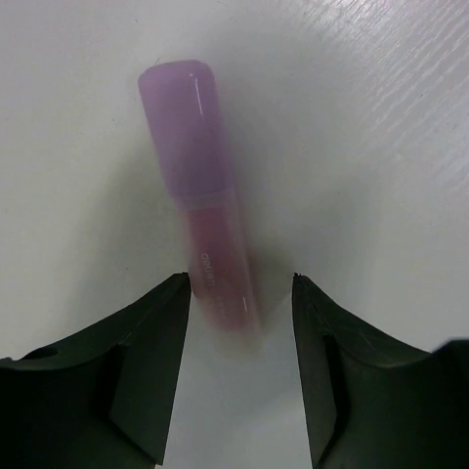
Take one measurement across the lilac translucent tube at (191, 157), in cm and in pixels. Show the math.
Physical size ~ 10.4 cm
Opposite edges: (172, 61), (225, 330)
Size in the image = sqrt((225 - 172)**2 + (330 - 61)**2) = 274 px
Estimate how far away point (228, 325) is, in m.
0.160
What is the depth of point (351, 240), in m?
0.146
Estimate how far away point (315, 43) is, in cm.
12.0
